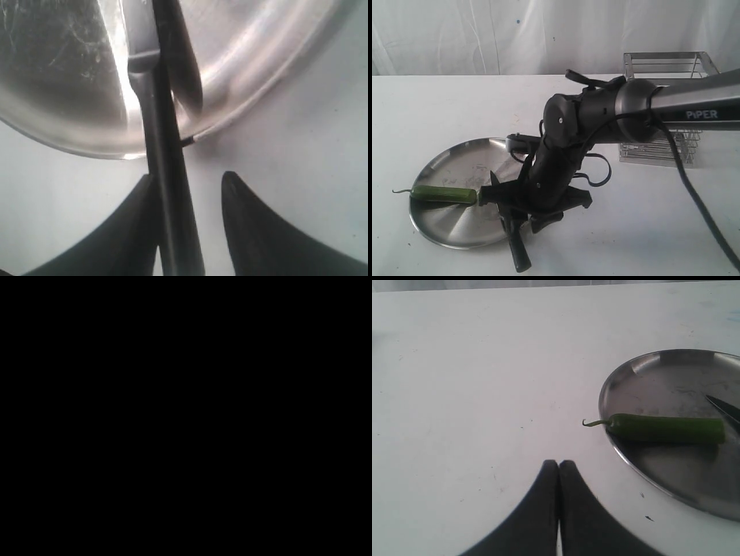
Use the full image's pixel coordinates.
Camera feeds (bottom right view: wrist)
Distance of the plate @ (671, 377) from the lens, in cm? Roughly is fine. Around 38cm.
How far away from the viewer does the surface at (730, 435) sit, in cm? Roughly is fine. Around 30cm.
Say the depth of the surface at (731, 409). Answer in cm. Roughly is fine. Around 33cm.
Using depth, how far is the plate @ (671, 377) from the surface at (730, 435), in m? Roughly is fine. Around 0.11m.
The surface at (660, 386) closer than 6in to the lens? No.
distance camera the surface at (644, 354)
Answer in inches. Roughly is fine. Around 17in.
